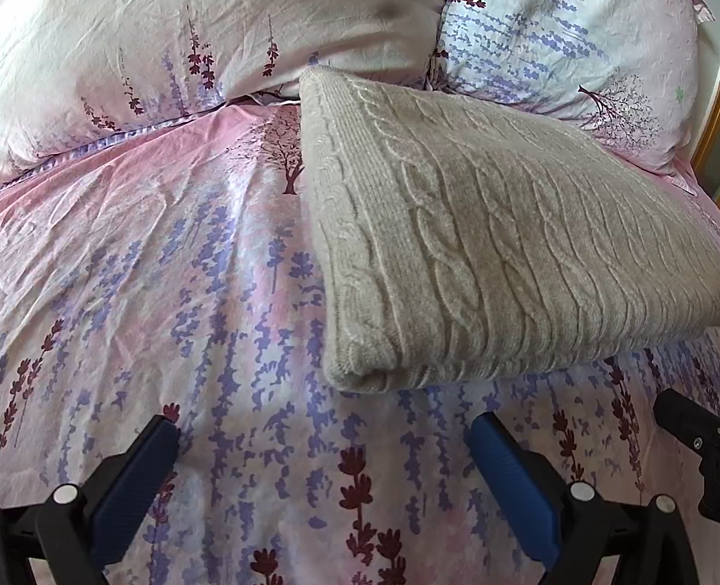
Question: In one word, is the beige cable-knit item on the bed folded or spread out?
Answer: Folded

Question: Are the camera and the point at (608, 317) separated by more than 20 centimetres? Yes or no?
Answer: no

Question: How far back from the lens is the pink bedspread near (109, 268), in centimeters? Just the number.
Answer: 14.6

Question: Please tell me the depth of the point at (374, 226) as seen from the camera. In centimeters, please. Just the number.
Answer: 10.3

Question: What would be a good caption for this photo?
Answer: A beige cable-knit item rests on a bed with floral-patterned bedding, in front of a robot gripper.

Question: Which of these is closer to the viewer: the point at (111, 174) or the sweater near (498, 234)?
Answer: sweater near (498, 234)

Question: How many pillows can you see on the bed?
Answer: There are two pillows.

